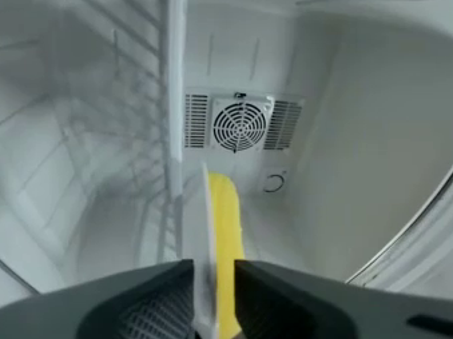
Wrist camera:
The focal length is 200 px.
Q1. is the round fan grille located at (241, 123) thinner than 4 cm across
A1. no

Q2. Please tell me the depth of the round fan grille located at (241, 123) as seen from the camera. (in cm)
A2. 28.9 cm

